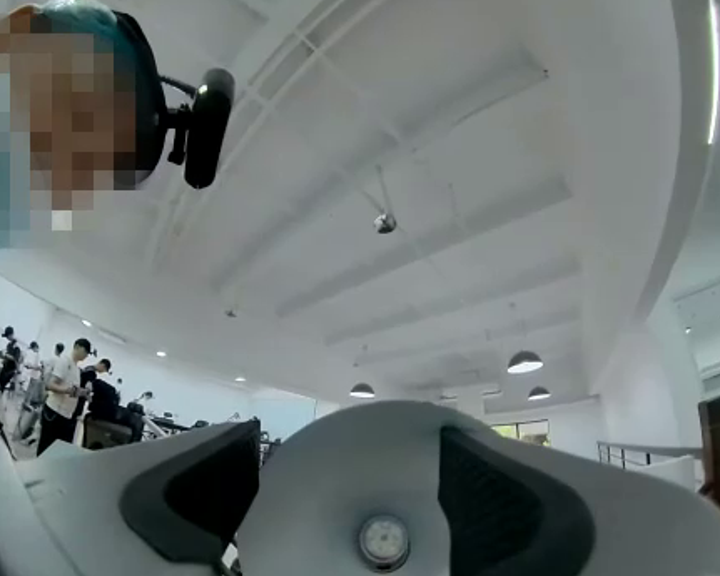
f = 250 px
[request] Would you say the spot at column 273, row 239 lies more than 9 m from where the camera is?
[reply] No
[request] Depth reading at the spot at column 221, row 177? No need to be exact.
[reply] 2.7 m
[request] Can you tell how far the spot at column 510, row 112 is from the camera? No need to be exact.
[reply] 2.0 m
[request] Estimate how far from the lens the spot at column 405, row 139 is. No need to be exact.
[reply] 2.4 m
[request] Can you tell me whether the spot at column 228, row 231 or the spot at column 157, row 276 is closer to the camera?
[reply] The spot at column 228, row 231
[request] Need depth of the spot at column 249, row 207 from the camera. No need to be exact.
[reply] 3.1 m
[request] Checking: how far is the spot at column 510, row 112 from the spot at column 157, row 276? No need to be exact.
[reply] 5.9 m
